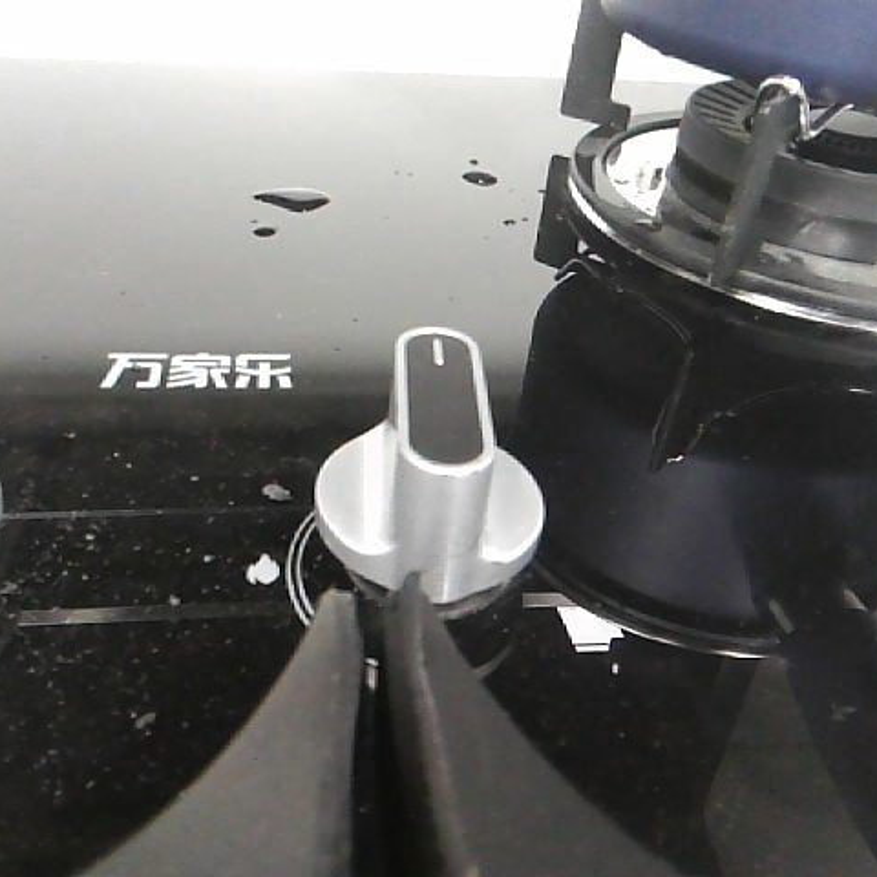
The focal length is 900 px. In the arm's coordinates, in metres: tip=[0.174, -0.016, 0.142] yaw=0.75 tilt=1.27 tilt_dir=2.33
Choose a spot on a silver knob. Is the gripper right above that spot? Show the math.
Silver knob: pixel (430, 475)
Spot straight below the gripper: (365, 805)
Offset right in the image ≈ 0.010 m
Offset up in the image ≈ 0.031 m
Image right, in the arm's axes = (cos(yaw), sin(yaw)) = (cos(0.75), sin(0.75)) = (0.732, 0.682)
Image up, in the arm's axes = (-sin(yaw), cos(yaw)) = (-0.682, 0.732)
Move = offset right × image right + offset up × image up = 0.010 × (0.732, 0.682) + 0.031 × (-0.682, 0.732) = (-0.014, 0.030) m
New position = tip + move = (0.174, -0.016) + (-0.014, 0.030) = (0.160, 0.014) m
Distance to move = √((-0.014)² + 0.030²) = 0.033 m
Lined up (within 0.02 m)? 0.033 ≥ 0.02, so no
